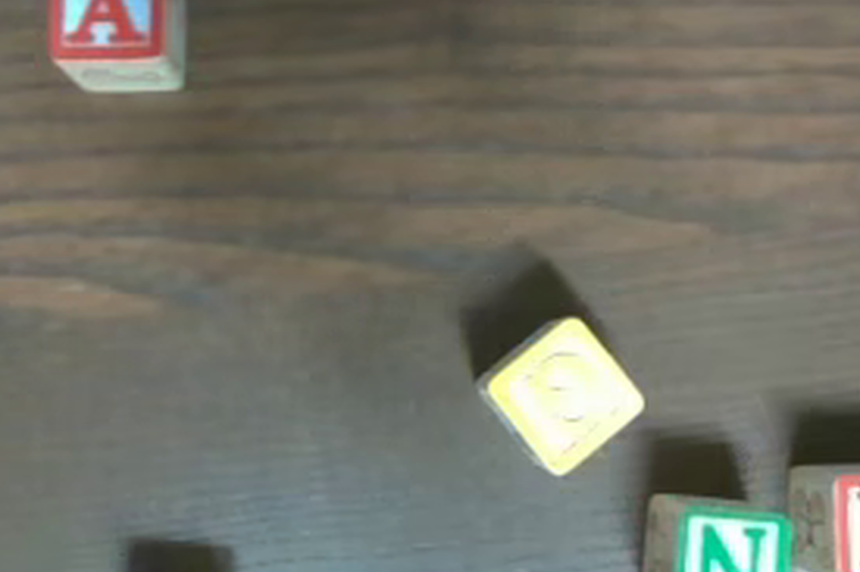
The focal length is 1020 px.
- Does the green-lettered cube at (717,542) have to move left or right to be centred horizontally in the picture?
= left
- Toward the yellow-faced cube at (558,392), how far does the green-lettered cube at (717,542) need to go in each camera direction: left/right, up/down, forward/back? In cm, please. Count right and up and forward as positive.
= -4.1, +3.8, +0.2
- The yellow-faced cube at (558,392) wider than 7 cm? (Y/N)
= N
